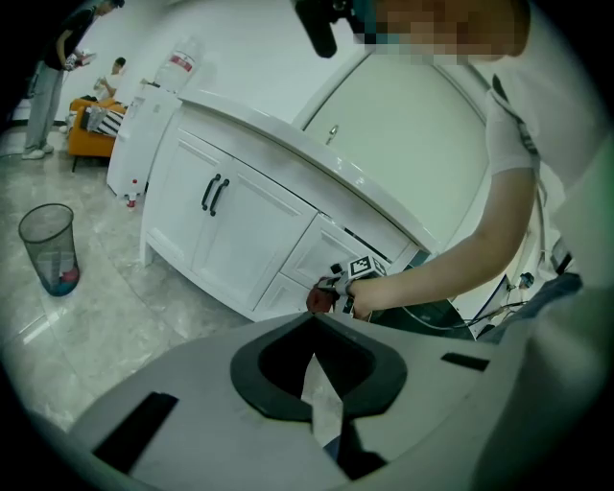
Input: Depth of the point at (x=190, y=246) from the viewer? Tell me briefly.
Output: Roughly 434 millimeters from the viewpoint.
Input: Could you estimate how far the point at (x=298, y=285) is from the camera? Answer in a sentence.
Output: That's 460 millimeters.
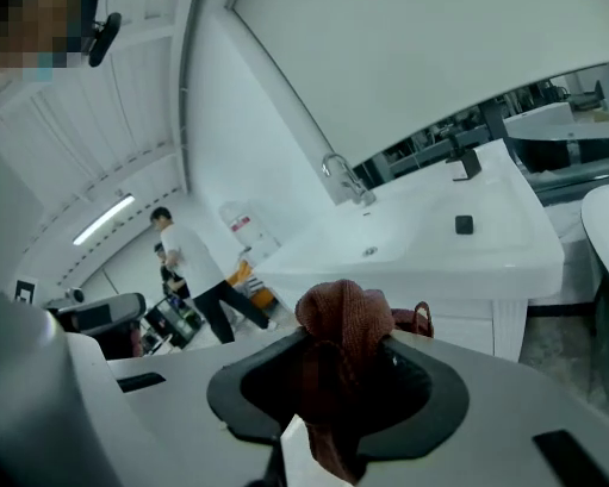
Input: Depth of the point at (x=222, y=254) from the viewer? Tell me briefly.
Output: Roughly 3860 millimeters from the viewpoint.
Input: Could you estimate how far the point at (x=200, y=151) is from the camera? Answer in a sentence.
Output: That's 1990 millimeters.
